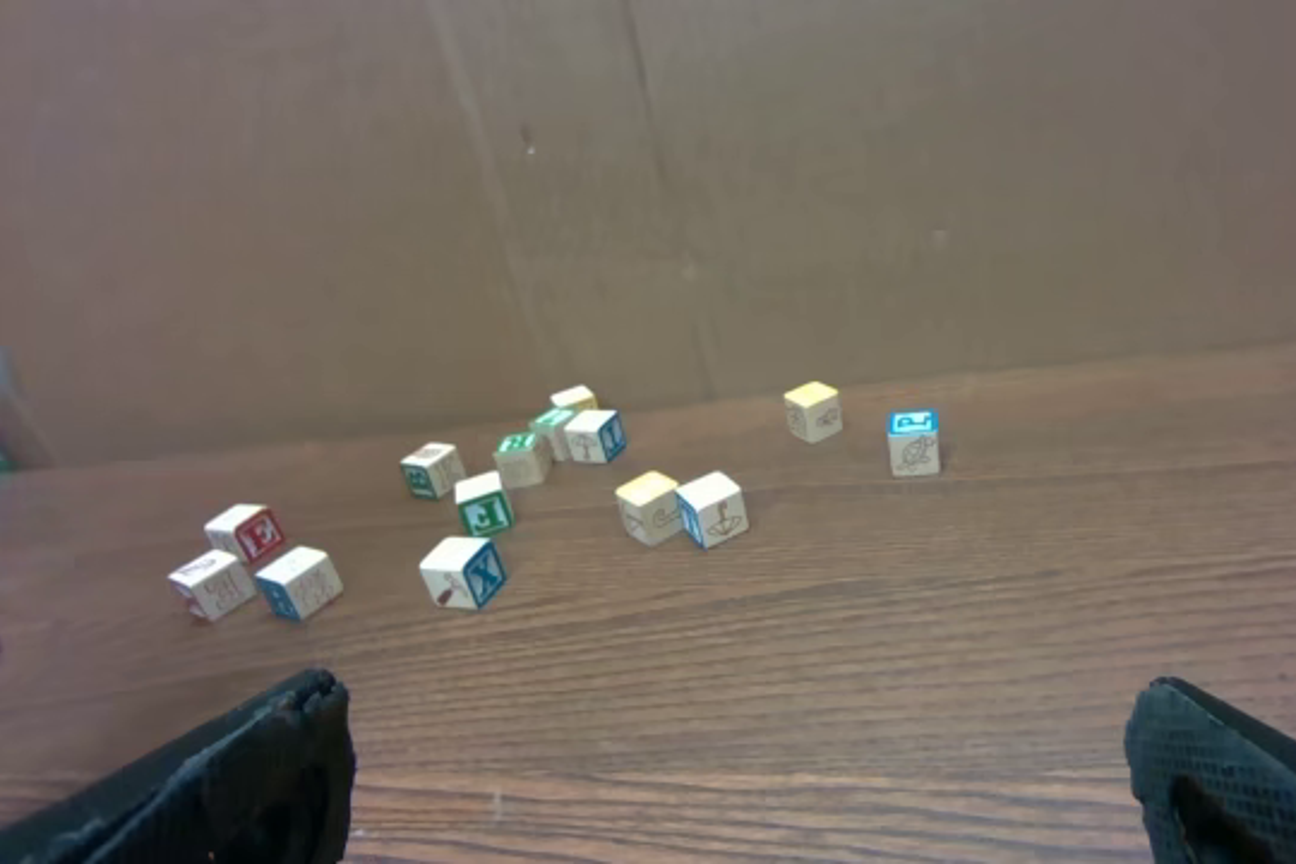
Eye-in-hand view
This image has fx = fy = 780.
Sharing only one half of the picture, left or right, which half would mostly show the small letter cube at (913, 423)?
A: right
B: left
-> A
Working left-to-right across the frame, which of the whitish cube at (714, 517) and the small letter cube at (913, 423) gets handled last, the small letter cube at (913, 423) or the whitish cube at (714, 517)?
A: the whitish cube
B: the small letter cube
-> B
